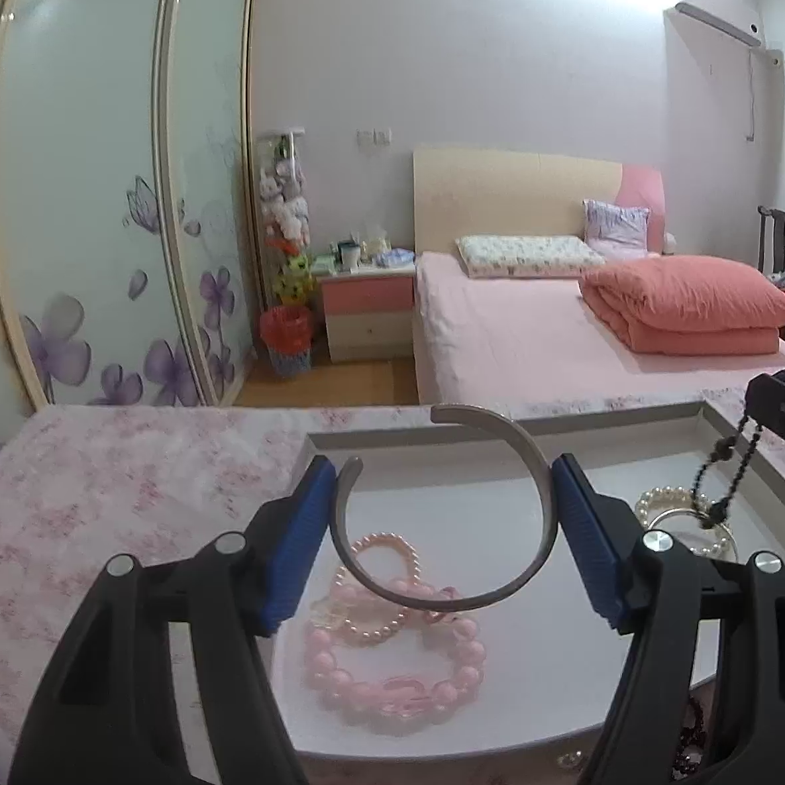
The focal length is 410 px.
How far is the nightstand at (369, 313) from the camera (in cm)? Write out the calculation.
True size ≈ 44.5 cm
Edges: (366, 267), (373, 358)
Apparent size = √((373 - 366)² + (358 - 267)²) = 91 px
Distance = focal length · true size / apparent size = 410 · 44.5 / 91 = 200.5 cm
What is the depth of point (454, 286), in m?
1.61
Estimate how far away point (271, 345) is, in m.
1.79
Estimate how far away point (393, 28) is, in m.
1.56
